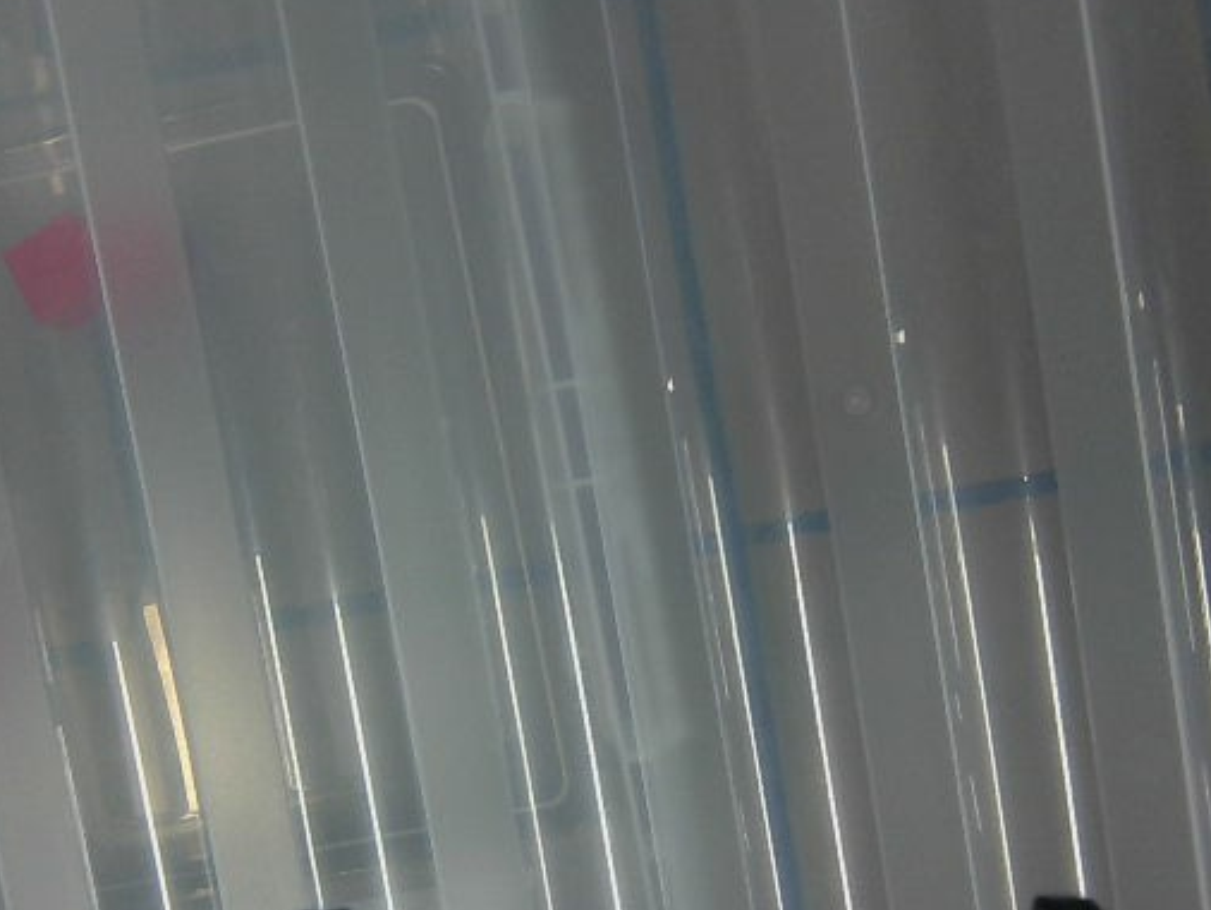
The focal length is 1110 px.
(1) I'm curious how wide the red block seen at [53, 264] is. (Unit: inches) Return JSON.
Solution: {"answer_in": 1.3}
